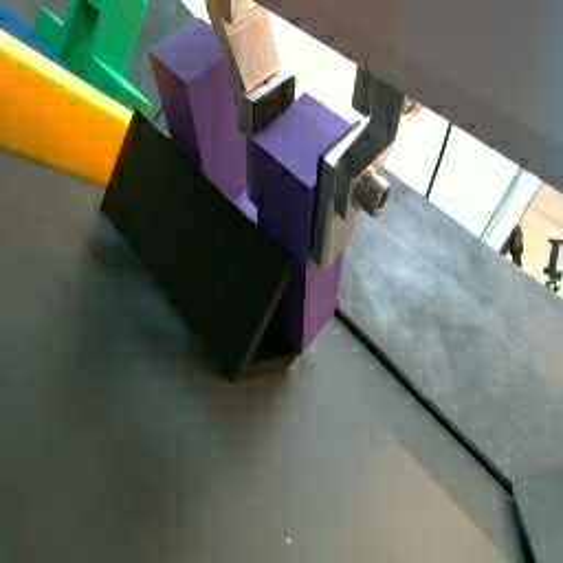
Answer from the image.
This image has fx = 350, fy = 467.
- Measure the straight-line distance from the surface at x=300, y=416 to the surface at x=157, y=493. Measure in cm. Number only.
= 8.9
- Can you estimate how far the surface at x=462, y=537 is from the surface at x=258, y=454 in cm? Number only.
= 12.9
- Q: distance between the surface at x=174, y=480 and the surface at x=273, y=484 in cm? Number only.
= 3.8
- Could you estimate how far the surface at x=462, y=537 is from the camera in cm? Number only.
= 18.0
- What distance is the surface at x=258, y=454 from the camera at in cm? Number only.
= 12.8
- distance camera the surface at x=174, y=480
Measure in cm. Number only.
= 9.6
